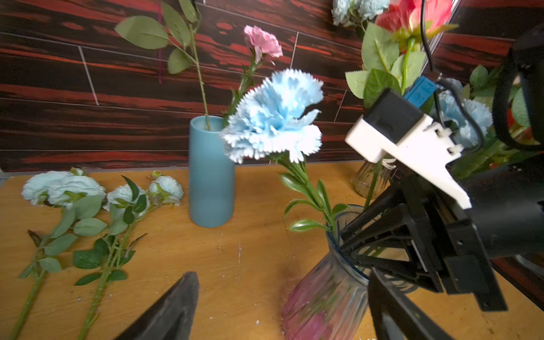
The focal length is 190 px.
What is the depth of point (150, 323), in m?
0.06
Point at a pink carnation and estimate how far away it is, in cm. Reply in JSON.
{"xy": [261, 40], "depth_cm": 30.8}
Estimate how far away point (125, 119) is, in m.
0.46
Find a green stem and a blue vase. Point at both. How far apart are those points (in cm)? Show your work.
Green stem: at (195, 54), depth ≈ 33.0 cm
Blue vase: at (210, 165), depth ≈ 34.7 cm
Gap in the image plane ≈ 18.2 cm
Depth gap = 34.7 - 33.0 = 1.7 cm
Straight-line distance = sqrt(gap in the image plane^2 + depth gap^2) = sqrt(18.2^2 + 1.7^2) = 18.3 cm
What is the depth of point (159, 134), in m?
0.50
